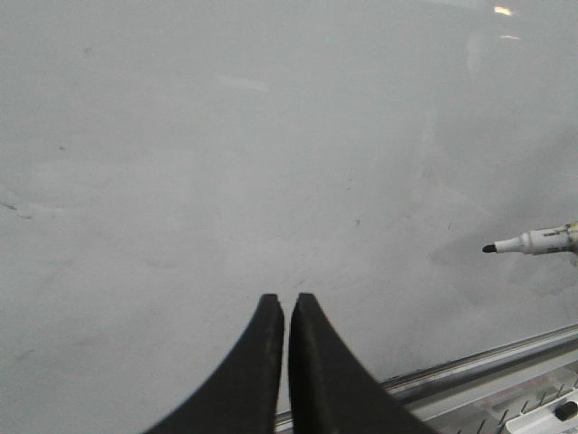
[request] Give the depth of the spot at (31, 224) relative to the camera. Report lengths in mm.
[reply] 164
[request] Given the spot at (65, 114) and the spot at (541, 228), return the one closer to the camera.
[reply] spot at (65, 114)
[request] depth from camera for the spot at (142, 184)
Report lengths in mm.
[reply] 179
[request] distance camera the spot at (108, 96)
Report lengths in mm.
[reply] 161
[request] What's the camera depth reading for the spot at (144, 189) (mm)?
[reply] 180
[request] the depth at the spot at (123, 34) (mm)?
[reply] 156
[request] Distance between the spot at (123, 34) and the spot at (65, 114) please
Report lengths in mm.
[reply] 34
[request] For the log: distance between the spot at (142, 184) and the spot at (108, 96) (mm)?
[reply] 36
